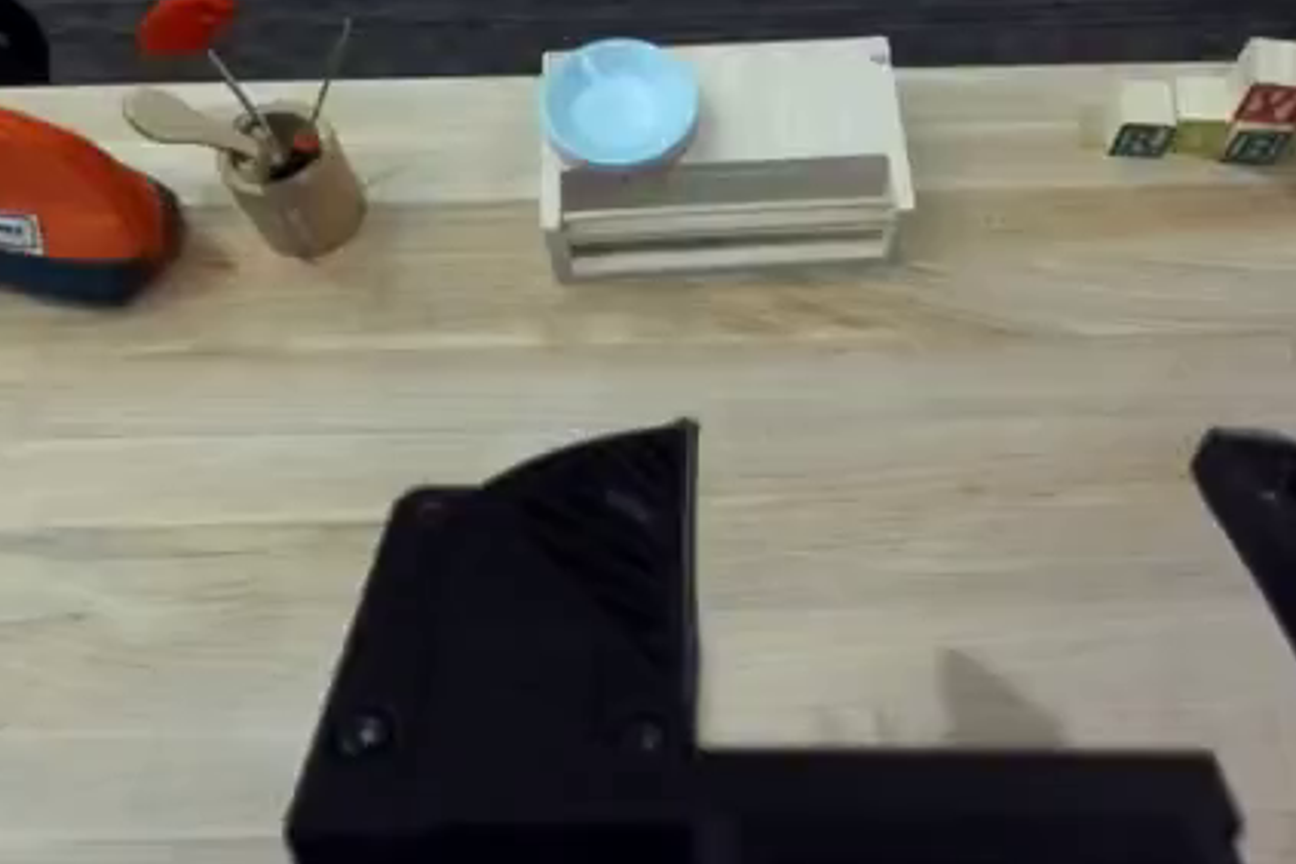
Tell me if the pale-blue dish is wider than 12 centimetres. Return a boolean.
false
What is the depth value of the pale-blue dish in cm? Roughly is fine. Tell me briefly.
57 centimetres or so.
